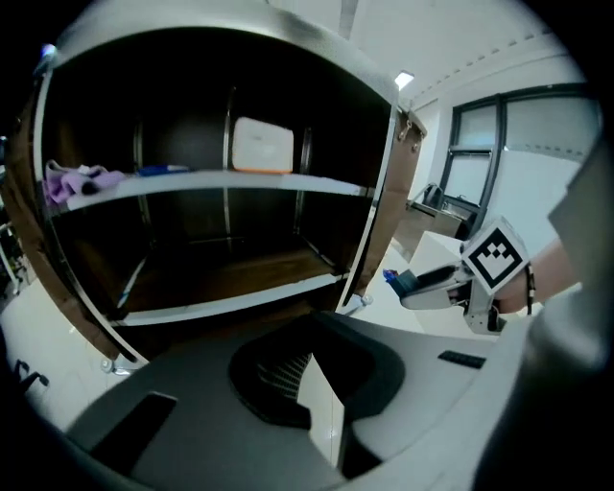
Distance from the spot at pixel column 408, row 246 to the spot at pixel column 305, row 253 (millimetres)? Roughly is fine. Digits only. 1809
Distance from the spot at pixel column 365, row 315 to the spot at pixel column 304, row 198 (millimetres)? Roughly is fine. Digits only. 849
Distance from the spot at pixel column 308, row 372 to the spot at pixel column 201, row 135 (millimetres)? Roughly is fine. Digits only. 1121
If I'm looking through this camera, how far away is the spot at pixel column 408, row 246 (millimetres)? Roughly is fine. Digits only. 1769
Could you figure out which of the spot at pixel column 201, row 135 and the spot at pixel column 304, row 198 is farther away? spot at pixel column 304, row 198
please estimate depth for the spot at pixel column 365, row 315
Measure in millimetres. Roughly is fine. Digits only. 901
